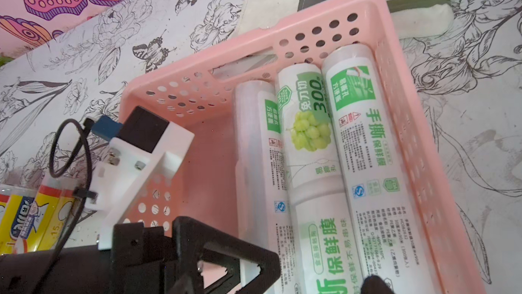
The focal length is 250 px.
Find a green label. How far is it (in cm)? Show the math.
Pixel: (351, 85)
Edges: (346, 69), (355, 101)
Span in the image = √((355 - 346)² + (101 - 69)²) = 33 px
Real span ≈ 2.9 cm
Distance from the camera = focal length · real span / span in the image = 250 · 2.9 / 33 = 22.0 cm
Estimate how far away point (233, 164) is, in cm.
28.1
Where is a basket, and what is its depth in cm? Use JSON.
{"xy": [187, 90], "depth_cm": 26.6}
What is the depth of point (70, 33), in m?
0.509
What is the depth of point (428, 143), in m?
0.150
